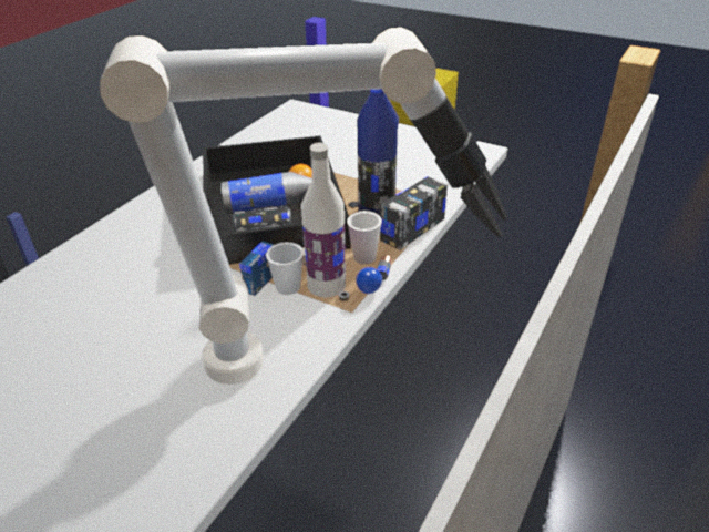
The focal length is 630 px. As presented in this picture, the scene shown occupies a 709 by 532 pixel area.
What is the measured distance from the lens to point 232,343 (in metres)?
1.011

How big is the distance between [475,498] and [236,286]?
1.566 ft

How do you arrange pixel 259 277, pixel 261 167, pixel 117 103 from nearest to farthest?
1. pixel 117 103
2. pixel 259 277
3. pixel 261 167

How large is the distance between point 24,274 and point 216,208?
0.428m

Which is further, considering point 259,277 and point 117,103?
point 259,277

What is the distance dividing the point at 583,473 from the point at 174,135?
1650mm

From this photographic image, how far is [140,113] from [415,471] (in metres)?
1.496

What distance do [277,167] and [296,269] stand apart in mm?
513

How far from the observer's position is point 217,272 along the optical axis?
3.040 feet

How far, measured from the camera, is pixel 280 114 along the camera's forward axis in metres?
1.884

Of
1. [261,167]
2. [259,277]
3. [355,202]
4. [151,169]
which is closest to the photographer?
[151,169]

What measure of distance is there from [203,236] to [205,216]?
0.096ft

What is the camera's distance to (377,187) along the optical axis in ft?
4.441

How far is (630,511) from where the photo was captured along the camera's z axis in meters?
1.814

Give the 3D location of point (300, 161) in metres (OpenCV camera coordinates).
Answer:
(-0.140, -0.272, 1.627)

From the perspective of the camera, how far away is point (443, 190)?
1361 millimetres

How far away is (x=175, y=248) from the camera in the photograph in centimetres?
134.9

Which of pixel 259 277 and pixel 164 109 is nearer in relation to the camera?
pixel 164 109

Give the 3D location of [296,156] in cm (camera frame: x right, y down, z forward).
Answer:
(-15.1, -28.1, 161.6)

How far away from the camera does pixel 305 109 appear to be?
6.274 ft

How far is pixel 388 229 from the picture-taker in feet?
4.345

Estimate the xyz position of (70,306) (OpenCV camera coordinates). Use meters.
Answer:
(-0.550, 0.078, 1.204)
